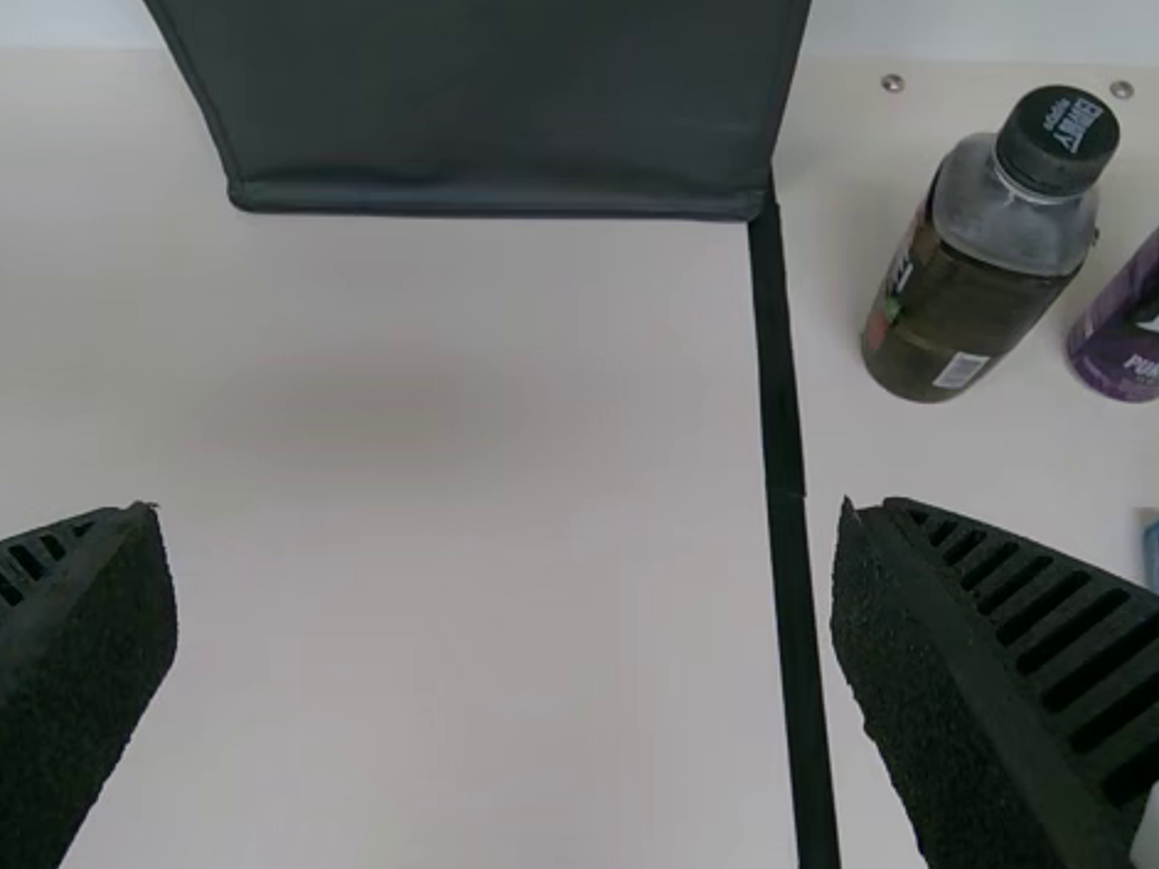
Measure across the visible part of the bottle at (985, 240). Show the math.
True span ~ 6.6 cm
Edges: (921, 209), (1069, 282)
Span in the image = sqrt((1069 - 921)**2 + (282 - 209)**2) = 165 px
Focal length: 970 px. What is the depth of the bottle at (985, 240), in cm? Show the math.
Distance = focal length * true span / span in the image = 970 * 6.6 / 165 = 38.8 cm
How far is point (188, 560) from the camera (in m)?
0.457
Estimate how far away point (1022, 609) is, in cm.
8.9
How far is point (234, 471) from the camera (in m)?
0.476
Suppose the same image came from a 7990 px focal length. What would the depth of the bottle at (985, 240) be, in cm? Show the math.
Distance = focal length * true span / span in the image = 7990 * 6.6 / 165 = 319.6 cm
